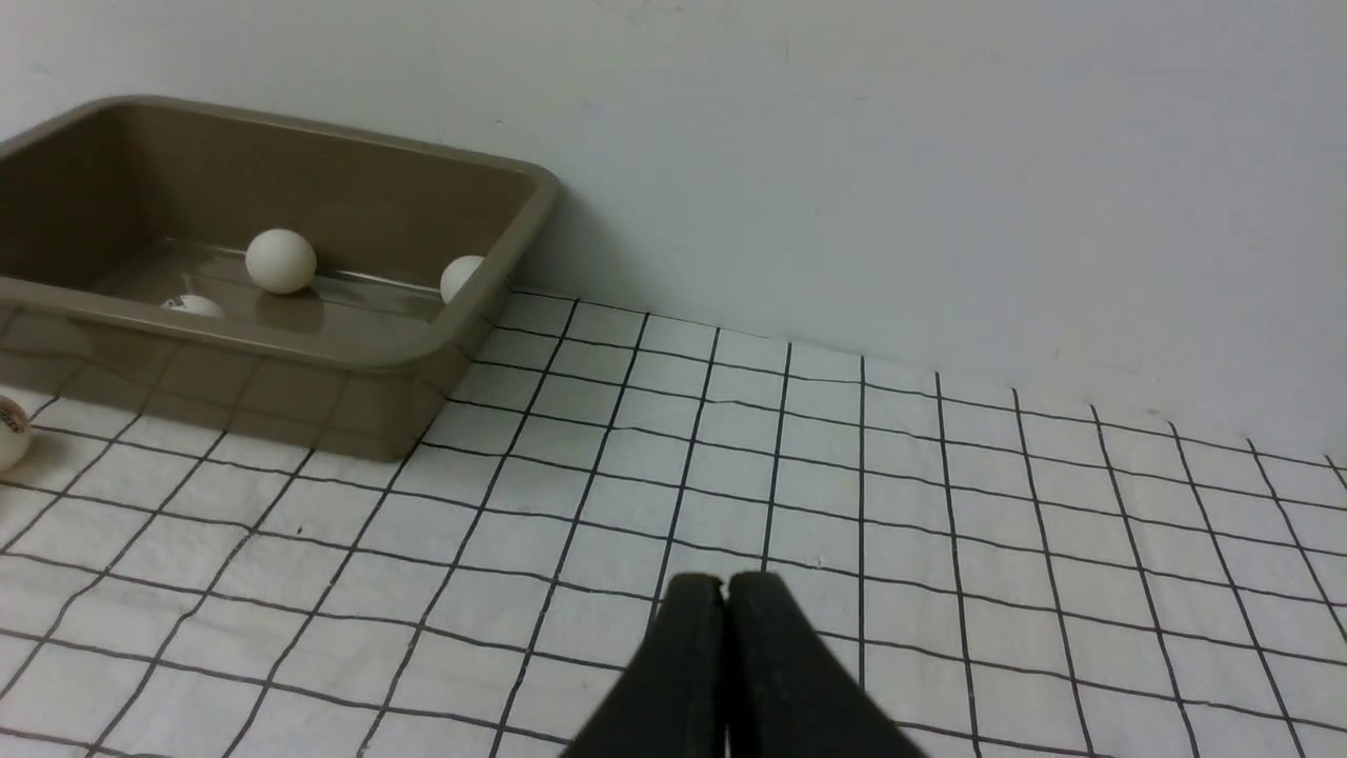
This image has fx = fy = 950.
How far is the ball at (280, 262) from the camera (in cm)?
57.0
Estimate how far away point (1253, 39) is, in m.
0.47
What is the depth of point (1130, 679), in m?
0.43
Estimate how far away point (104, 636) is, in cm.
39.5
